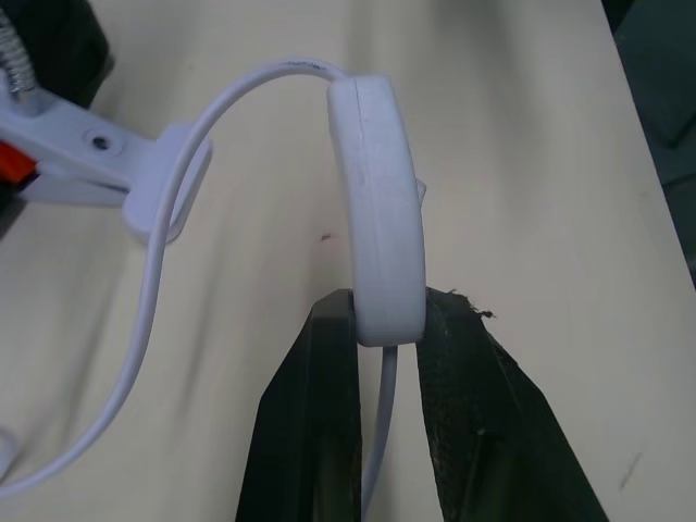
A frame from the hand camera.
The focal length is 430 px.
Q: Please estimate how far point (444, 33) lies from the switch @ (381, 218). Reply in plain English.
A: Straight-line distance, point (444, 33) to the switch @ (381, 218): 24.7 cm.
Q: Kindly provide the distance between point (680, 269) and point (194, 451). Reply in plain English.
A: The estimated distance from point (194, 451) to point (680, 269) is 22.2 cm.
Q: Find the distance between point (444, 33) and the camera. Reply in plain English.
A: The distance between the lens and point (444, 33) is 27.6 cm.
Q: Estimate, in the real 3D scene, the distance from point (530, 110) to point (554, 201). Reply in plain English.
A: Measured point to point, point (530, 110) and point (554, 201) are 6.5 cm apart.
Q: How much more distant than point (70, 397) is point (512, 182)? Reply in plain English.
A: Measured from the camera, point (512, 182) sits behind point (70, 397) by 4.2 cm.
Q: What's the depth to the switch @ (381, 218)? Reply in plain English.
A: Measured from the camera, the switch @ (381, 218) is 8.1 cm away.
